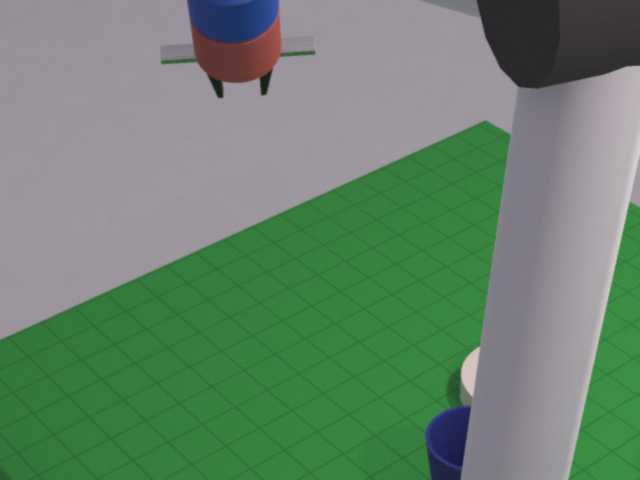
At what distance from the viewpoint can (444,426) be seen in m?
1.218

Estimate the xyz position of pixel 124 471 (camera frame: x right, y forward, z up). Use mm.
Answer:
(-168, 1292, -199)

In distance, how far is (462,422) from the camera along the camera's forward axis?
1.224m

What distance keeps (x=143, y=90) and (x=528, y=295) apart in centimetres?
297.3

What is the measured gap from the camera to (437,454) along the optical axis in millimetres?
1174

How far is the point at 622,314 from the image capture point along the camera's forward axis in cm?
146.1

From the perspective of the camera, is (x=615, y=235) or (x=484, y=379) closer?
(x=615, y=235)

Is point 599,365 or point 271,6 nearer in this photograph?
point 271,6

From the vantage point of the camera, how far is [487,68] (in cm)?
367.6

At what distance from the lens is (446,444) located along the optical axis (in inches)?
48.32

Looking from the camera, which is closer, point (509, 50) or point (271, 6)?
point (509, 50)

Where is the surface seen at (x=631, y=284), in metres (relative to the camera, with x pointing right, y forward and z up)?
(0.311, 1.500, -0.044)

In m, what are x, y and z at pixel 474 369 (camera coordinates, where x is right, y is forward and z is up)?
(0.140, 1.359, -0.117)

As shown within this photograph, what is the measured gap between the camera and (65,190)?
10.681 ft

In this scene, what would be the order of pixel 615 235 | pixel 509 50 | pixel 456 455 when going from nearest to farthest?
pixel 509 50
pixel 615 235
pixel 456 455

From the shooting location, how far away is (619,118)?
2.087 ft

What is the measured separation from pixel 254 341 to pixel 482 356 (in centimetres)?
68.7

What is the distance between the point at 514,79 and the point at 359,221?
0.971m

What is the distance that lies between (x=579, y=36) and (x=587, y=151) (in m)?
0.075

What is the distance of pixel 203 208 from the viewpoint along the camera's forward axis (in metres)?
3.192

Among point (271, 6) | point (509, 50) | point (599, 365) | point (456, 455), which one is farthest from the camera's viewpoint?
point (599, 365)

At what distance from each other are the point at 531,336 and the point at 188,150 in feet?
8.860

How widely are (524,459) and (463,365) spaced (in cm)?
58.3
